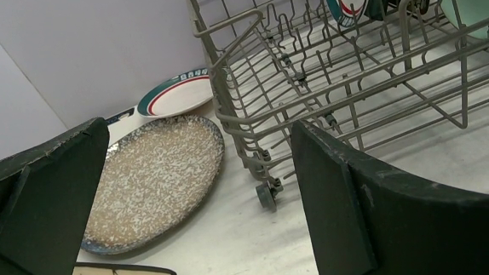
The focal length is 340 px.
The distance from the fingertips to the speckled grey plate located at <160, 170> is 41.5 centimeters.
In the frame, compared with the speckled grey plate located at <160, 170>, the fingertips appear higher.
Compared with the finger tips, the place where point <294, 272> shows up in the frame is lower.
